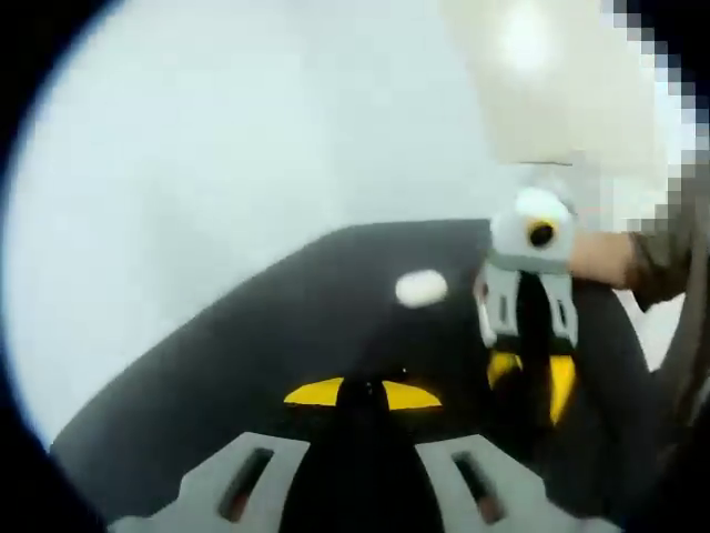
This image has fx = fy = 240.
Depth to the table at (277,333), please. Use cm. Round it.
Around 29 centimeters.
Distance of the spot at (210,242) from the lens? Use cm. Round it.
Roughly 44 centimeters from the viewpoint.
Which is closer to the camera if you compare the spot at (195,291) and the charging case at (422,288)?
The charging case at (422,288) is in front.
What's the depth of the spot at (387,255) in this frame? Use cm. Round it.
44 centimeters, roughly.
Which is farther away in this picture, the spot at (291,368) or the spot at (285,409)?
The spot at (291,368) lies farther out.
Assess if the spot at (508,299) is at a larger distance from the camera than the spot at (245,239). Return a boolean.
False
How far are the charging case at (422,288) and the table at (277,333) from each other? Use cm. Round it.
19 centimeters or so.
